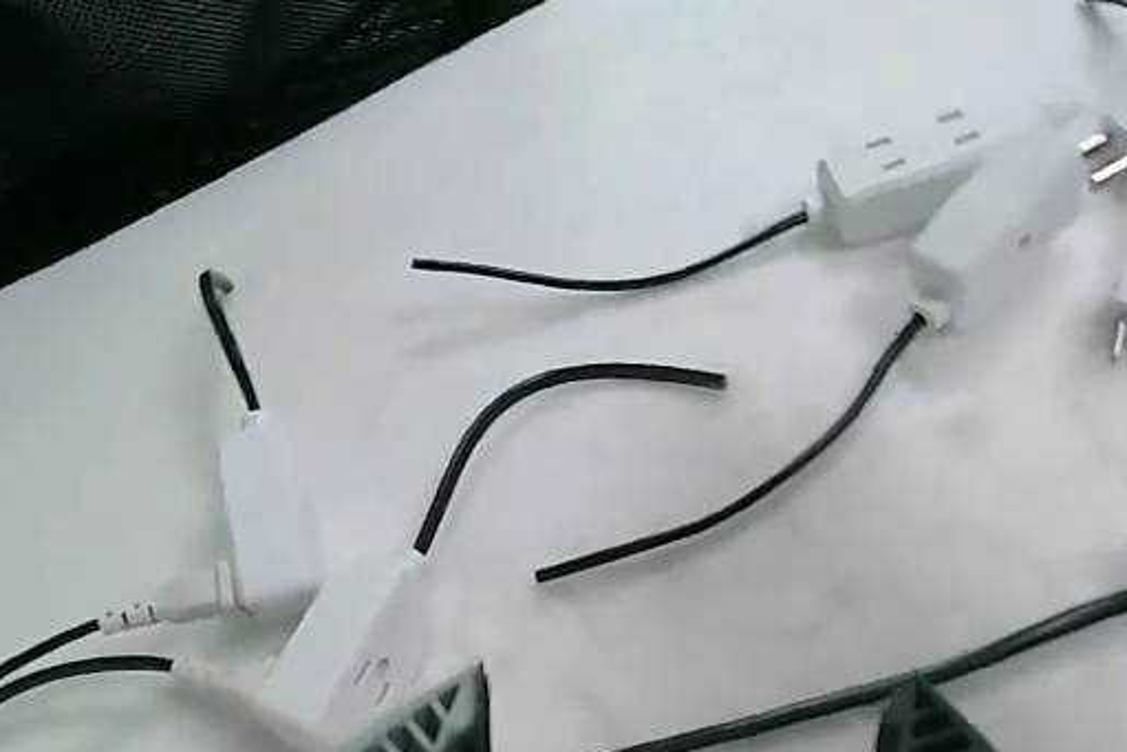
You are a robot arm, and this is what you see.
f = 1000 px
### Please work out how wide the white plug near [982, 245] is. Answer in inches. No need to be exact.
1 inch.

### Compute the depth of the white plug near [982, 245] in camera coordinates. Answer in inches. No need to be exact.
10 inches.

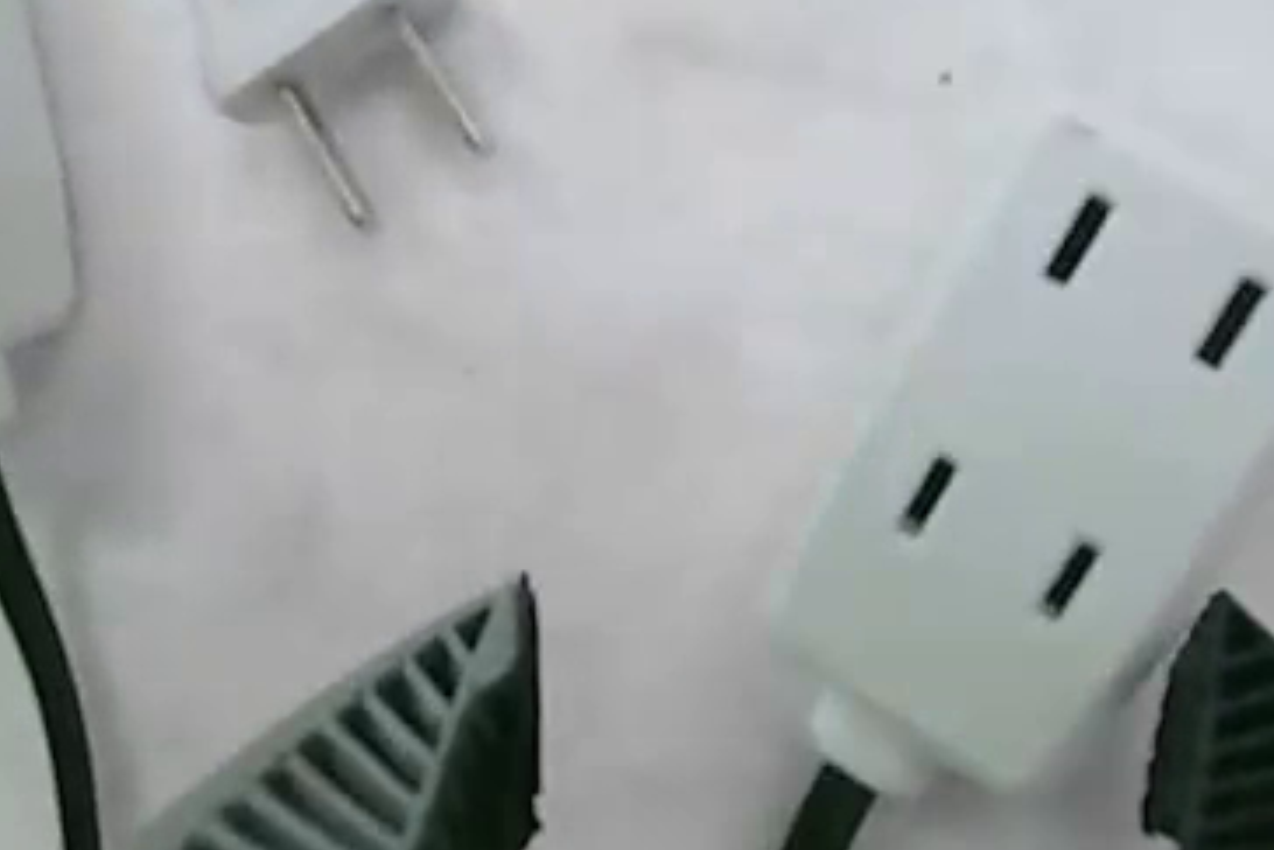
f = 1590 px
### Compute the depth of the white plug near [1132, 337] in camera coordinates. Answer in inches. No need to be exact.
5 inches.

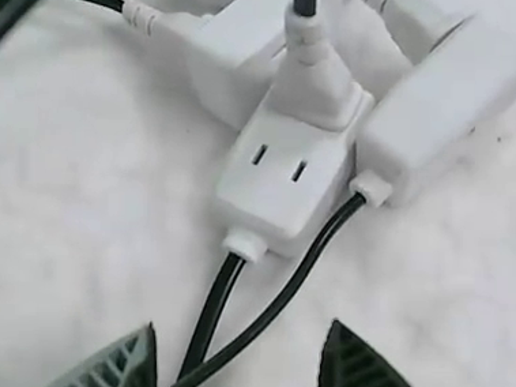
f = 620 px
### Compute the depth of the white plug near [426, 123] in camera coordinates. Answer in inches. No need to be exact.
6 inches.

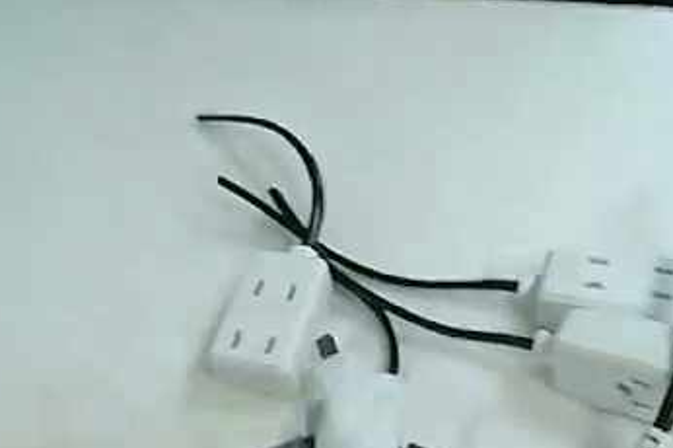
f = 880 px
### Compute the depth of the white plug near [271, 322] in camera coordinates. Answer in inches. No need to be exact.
12 inches.

